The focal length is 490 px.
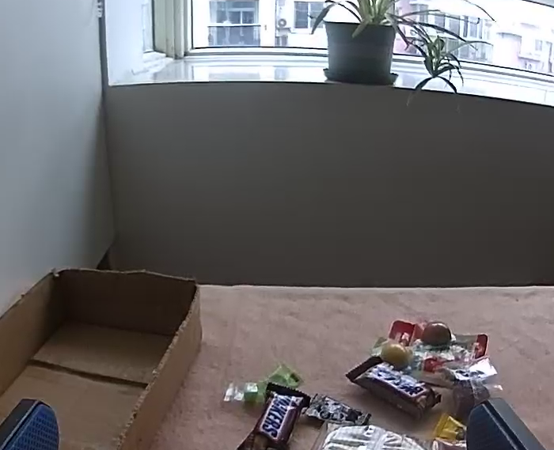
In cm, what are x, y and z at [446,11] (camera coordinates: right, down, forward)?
(60.5, -76.9, 154.5)

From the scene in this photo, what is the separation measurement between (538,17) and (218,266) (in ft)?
5.01

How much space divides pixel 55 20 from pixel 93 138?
0.857 ft

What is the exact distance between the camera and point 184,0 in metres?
1.49

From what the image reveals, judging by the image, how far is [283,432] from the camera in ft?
1.10

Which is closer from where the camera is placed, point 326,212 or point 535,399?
point 535,399

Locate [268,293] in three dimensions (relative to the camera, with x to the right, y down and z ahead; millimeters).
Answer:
(-9, 79, 553)

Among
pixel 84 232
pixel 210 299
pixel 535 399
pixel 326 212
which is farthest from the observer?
pixel 326 212

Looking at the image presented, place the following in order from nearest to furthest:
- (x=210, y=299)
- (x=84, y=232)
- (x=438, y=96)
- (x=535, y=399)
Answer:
(x=535, y=399) < (x=210, y=299) < (x=84, y=232) < (x=438, y=96)

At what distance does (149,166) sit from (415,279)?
623 millimetres

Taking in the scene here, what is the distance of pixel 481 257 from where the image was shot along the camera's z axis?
104.0 cm

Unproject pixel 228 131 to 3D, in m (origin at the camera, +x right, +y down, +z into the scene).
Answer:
(-0.093, -0.181, 0.924)

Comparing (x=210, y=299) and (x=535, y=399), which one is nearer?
(x=535, y=399)

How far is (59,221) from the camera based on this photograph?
2.308 feet

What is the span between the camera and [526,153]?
0.95 metres

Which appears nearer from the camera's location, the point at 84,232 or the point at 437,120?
the point at 84,232

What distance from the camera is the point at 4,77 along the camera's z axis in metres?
0.51

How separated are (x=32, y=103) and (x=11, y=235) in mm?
186

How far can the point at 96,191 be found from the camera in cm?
87.8

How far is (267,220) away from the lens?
39.10 inches

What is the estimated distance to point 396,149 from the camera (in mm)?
944

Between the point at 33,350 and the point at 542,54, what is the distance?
1.91m

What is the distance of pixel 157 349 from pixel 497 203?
0.83 metres
